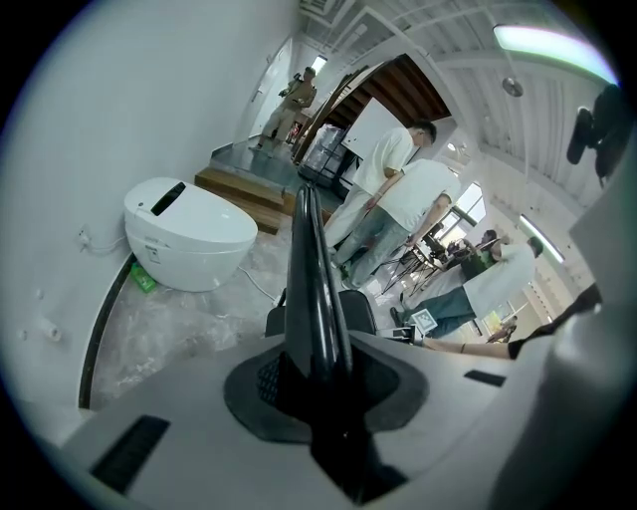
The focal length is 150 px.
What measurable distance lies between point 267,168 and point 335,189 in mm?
1348

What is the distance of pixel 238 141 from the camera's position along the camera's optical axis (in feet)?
6.934

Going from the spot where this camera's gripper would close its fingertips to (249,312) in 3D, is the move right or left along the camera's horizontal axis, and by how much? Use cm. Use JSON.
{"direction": "left", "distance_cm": 45.8}

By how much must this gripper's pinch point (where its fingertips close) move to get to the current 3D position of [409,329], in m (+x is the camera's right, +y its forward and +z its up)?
(0.250, 0.265, -0.159)

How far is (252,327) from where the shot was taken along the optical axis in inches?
32.24

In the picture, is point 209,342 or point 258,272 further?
point 258,272

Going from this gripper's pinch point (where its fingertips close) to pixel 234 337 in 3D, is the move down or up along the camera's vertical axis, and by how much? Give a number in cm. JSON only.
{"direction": "down", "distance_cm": 40.5}

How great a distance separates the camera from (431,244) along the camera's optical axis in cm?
290.8

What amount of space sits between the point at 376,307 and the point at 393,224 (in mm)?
981

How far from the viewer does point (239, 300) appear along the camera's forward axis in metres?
0.889

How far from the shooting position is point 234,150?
6.225ft

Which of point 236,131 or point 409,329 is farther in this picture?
point 236,131

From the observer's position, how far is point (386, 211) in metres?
1.176

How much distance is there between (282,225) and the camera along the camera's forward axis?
1707mm

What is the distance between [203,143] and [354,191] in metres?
1.594

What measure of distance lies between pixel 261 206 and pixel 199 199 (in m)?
0.982

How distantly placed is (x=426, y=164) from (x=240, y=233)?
1373 millimetres

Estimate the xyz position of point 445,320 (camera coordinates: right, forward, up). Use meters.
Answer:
(1.212, 1.151, -0.626)

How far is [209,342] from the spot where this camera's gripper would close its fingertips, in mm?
887

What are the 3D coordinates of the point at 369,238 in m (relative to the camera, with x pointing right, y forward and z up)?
(0.474, 1.404, 0.166)

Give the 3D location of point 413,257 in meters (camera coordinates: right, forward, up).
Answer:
(2.179, 3.208, -0.039)

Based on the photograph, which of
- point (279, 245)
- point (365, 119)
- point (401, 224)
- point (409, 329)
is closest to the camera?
point (409, 329)

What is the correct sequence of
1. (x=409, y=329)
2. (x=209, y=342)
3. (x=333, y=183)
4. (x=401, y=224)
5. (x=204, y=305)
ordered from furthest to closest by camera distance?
(x=333, y=183), (x=401, y=224), (x=204, y=305), (x=209, y=342), (x=409, y=329)

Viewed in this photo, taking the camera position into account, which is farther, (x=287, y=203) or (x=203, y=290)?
(x=287, y=203)

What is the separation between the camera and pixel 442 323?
3.834ft

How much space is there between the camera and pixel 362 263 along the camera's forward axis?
4.566 ft

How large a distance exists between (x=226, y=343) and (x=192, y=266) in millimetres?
446
